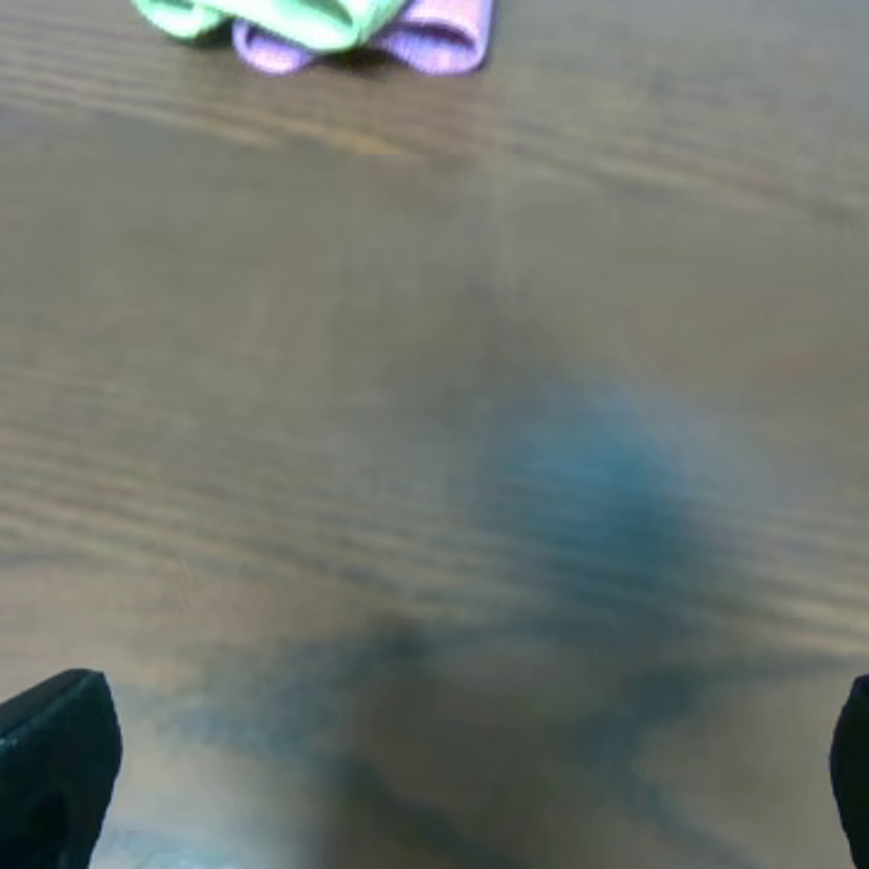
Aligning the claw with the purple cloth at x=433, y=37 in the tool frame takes 1 in to the left and 3 in up.
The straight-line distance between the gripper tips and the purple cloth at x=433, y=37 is 12 in.
